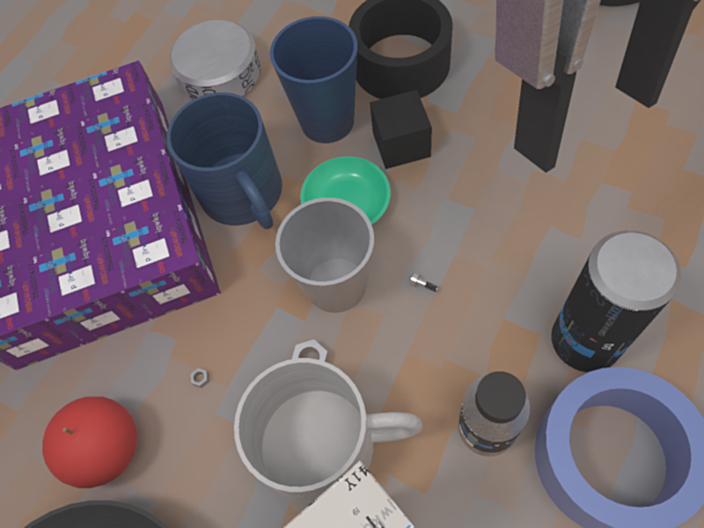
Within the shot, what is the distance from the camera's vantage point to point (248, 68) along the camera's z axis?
0.628m

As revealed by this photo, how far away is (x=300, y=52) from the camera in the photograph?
580 mm

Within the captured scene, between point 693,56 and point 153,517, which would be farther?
point 693,56

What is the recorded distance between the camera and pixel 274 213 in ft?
1.924

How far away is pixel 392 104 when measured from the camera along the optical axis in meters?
0.574

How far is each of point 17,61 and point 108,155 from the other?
0.804 feet

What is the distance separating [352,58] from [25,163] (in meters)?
0.291

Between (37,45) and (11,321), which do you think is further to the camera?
(37,45)

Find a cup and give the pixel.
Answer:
(314, 60)

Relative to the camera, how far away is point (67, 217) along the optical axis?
529 mm

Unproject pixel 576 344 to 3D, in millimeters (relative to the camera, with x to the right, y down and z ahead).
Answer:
(158, 57, 461)

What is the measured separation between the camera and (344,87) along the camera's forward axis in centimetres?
54.8

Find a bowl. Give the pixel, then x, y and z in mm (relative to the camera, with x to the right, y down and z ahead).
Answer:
(349,185), at (-2, -71, 588)

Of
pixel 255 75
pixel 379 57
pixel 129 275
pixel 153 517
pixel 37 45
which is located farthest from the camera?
pixel 37 45

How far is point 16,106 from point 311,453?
0.403 m

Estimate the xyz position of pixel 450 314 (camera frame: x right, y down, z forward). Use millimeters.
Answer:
(79, 41, 529)

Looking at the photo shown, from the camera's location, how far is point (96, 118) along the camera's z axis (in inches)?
22.54

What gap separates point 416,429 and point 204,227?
269 mm

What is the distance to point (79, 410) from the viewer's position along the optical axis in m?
0.462

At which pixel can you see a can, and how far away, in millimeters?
(614, 299), 385 millimeters
